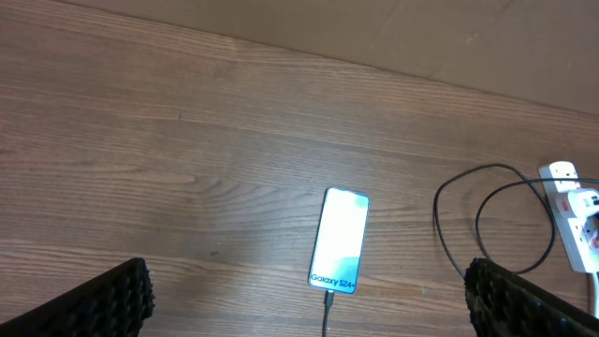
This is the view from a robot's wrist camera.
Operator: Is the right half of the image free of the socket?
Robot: No
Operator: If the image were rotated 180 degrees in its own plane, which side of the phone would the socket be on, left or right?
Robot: Left
